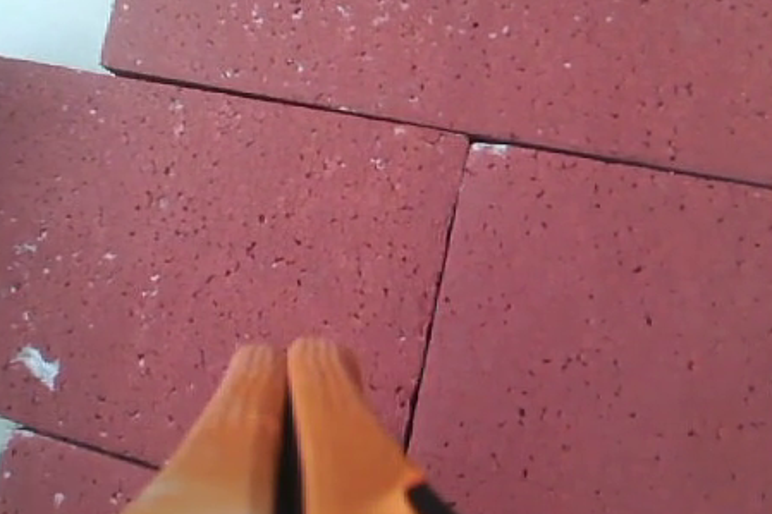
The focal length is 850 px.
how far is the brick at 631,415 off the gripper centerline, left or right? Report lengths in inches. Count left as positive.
-3.6
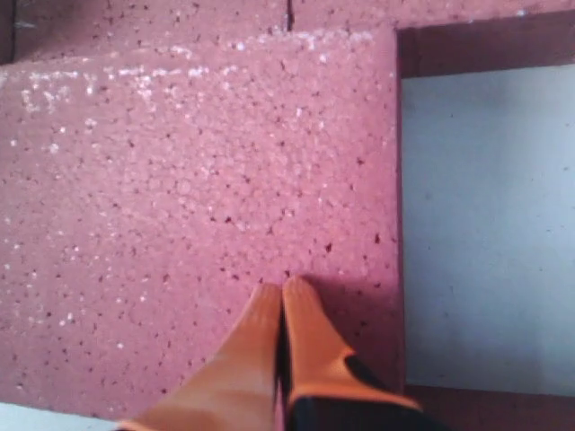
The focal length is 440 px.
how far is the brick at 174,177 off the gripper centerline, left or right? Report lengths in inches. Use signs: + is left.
+1.3
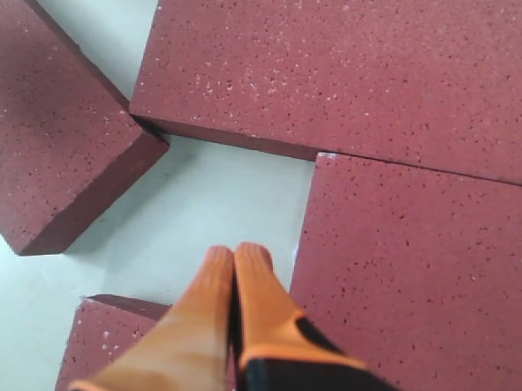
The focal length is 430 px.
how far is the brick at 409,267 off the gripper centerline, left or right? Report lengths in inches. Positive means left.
-3.7
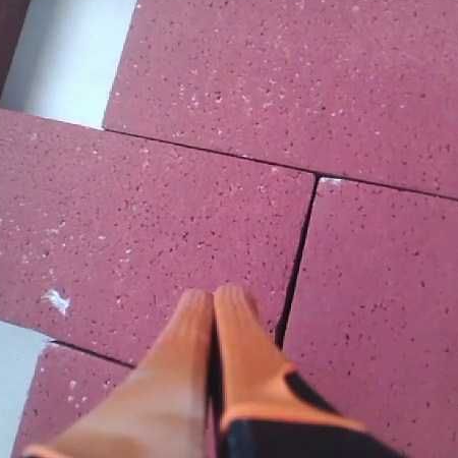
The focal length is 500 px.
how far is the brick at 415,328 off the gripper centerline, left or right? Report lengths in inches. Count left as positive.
-3.6
